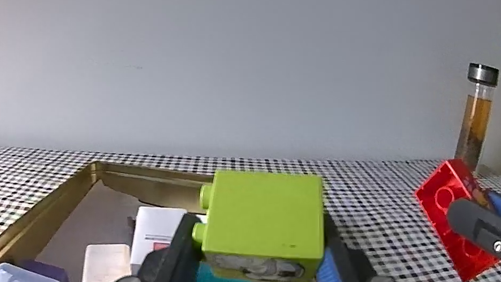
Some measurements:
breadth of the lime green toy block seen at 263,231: 3.8cm
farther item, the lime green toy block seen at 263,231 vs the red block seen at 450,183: The red block
